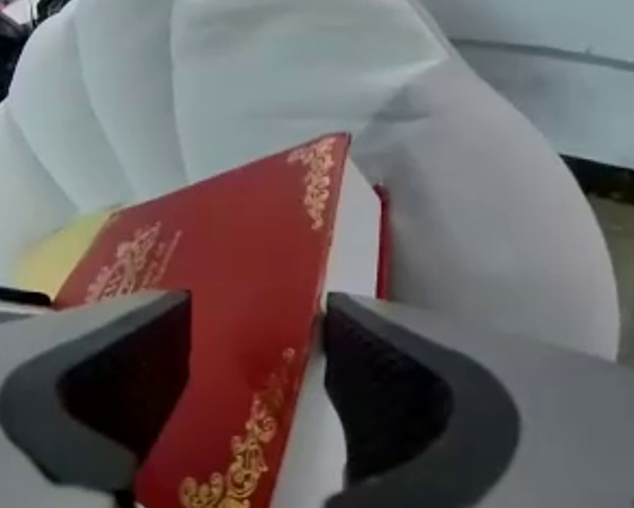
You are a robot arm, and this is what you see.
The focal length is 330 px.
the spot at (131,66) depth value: 0.293 m.
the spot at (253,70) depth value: 0.211 m.
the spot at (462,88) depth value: 0.166 m.
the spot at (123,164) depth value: 0.427 m.
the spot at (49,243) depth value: 0.460 m.
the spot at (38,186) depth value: 0.444 m.
